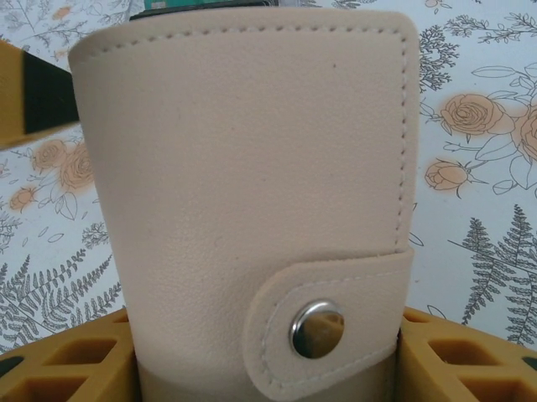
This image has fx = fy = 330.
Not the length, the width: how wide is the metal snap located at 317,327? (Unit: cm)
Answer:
1.0 centimeters
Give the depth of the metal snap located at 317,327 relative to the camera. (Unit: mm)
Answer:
56 millimeters
